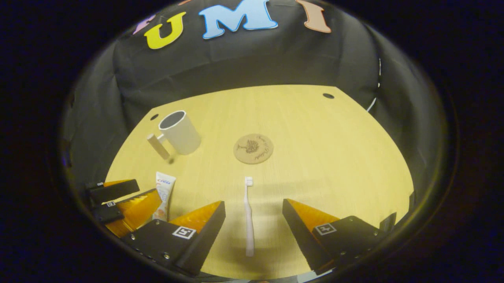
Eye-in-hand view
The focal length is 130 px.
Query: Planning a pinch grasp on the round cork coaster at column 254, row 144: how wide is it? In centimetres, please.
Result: Approx. 9.2 cm.
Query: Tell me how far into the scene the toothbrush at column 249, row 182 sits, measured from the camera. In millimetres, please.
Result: Approx. 246 mm.
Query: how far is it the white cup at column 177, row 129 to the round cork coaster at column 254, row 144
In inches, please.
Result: Approx. 7.2 in.
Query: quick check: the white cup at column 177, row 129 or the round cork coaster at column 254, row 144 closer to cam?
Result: The white cup.
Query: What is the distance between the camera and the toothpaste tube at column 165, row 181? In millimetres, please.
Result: Approx. 250 mm.
